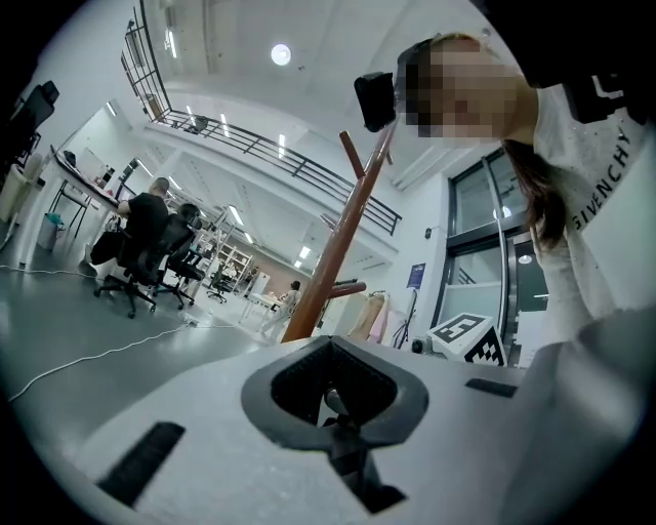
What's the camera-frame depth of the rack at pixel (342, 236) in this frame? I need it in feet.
Approx. 0.7 feet
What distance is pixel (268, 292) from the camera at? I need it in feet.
Approx. 18.3 feet
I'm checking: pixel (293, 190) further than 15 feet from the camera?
No
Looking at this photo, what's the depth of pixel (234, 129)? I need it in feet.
Approx. 9.4 feet
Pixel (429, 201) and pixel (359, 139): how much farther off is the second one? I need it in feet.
Approx. 2.0 feet
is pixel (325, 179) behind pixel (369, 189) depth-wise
Yes
